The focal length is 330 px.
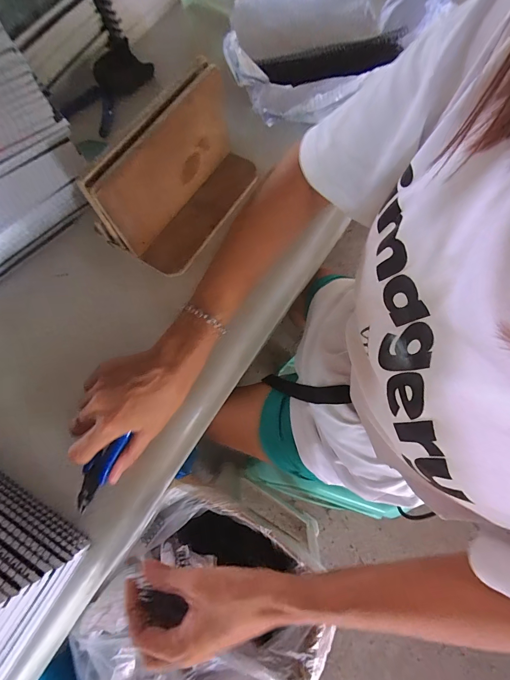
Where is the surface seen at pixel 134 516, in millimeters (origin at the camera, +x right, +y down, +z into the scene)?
(-122, 178, 329)

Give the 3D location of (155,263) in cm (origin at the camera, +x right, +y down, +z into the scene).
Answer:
(-12.0, -9.2, 39.2)

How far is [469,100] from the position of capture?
19.1 cm

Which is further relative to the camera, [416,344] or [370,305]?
[370,305]

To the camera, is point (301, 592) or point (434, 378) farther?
point (301, 592)

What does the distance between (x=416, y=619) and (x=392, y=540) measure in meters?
0.942

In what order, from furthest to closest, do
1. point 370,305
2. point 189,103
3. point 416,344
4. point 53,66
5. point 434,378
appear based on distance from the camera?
point 53,66 → point 189,103 → point 370,305 → point 416,344 → point 434,378

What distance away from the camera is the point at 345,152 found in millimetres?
272

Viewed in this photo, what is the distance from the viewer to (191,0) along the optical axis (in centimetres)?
57.9

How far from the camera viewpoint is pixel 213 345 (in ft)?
1.072

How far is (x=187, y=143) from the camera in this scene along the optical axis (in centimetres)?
36.3

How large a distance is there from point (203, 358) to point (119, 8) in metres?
0.566

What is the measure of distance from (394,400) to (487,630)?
0.643ft

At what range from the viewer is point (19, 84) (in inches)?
11.13

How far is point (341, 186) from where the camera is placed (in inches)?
11.60

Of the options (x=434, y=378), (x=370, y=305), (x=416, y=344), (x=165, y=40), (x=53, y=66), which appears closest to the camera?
(x=434, y=378)

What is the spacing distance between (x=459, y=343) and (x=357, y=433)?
8.41 inches

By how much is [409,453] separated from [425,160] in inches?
8.19

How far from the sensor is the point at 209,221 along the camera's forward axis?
0.418 m

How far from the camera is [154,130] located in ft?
1.052

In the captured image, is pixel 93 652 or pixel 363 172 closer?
pixel 363 172

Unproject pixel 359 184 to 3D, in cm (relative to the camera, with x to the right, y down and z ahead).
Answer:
(9.1, -13.6, 28.5)

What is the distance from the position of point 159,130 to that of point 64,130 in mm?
95
